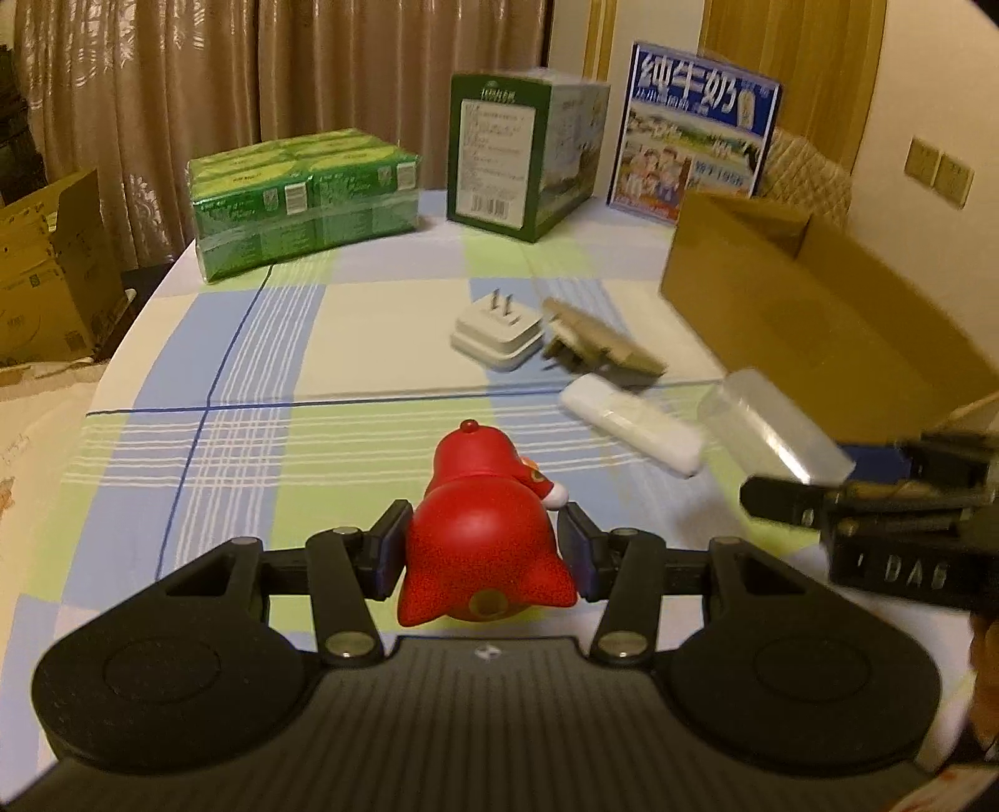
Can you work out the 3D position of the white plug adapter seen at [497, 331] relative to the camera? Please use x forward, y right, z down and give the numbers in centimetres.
(36.0, 0.8, -5.2)

